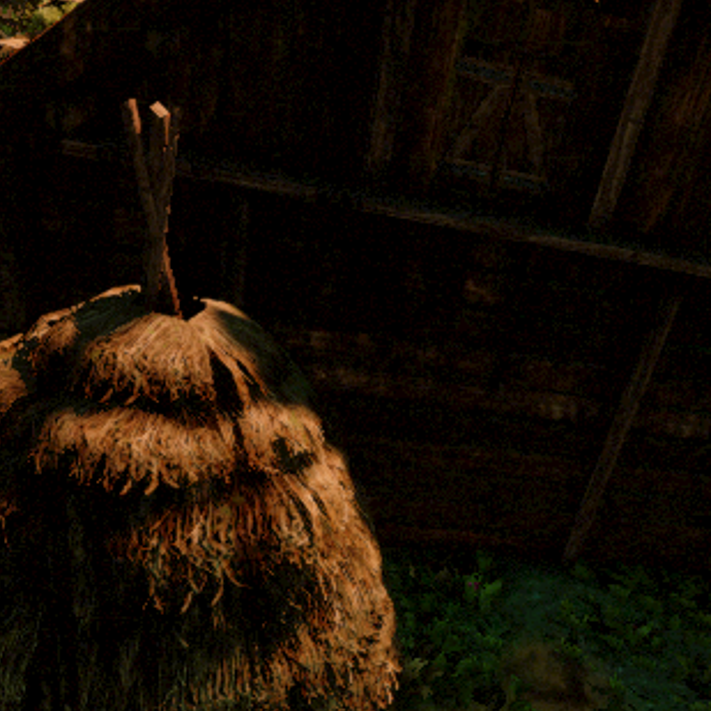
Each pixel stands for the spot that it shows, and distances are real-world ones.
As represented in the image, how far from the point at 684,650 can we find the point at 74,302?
6882 millimetres

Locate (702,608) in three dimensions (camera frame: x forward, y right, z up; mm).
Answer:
(7789, 4076, -2955)

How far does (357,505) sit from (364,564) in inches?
15.6

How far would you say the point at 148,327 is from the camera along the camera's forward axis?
388 centimetres

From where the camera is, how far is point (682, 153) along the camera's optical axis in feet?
22.2

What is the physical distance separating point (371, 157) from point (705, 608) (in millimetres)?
6093

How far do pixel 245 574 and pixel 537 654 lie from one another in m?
4.30

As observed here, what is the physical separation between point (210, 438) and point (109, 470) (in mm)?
482

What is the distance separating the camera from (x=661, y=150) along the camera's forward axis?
675cm

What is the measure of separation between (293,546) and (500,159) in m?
4.40

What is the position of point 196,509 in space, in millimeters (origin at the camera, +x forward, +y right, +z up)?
(3608, -746, -768)

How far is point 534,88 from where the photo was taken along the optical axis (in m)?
6.55

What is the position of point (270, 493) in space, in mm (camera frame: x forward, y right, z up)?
(3789, -418, -729)

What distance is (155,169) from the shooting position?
12.5 ft

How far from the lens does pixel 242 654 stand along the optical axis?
3.65 m

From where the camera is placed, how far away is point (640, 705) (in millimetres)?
6384

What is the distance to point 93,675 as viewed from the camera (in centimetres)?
350

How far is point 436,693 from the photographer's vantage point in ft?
19.3
